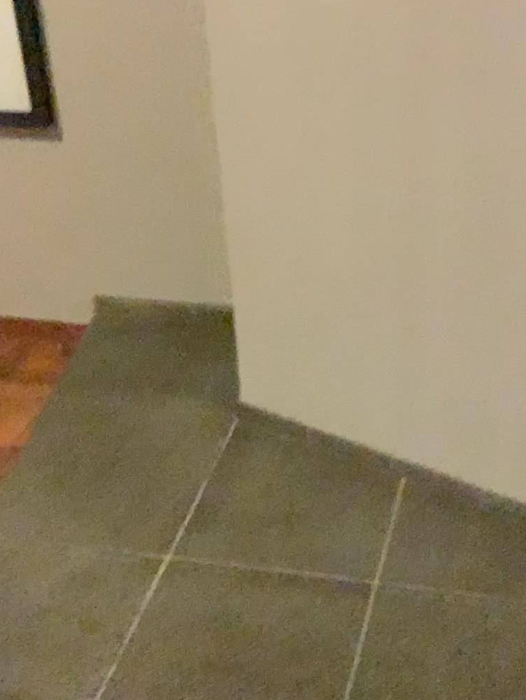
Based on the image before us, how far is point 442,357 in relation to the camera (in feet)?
10.1

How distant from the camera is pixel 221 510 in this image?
3220mm

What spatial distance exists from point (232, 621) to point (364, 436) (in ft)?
2.62

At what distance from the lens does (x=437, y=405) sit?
124 inches

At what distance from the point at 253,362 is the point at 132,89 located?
109 centimetres

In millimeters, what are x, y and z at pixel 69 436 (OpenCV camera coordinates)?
(-623, 278, 3606)

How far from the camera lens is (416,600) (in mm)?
2846

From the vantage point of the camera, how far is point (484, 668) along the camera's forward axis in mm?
2623

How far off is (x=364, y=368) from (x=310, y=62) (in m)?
0.86

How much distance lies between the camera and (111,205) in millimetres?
4173

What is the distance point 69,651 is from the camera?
274 centimetres

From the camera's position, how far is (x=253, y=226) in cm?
328

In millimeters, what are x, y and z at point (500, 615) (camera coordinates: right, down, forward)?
(598, 667, 2778)

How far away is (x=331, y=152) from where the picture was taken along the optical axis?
3004mm

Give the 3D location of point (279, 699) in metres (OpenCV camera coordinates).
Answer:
(0.04, 0.82, 2.57)
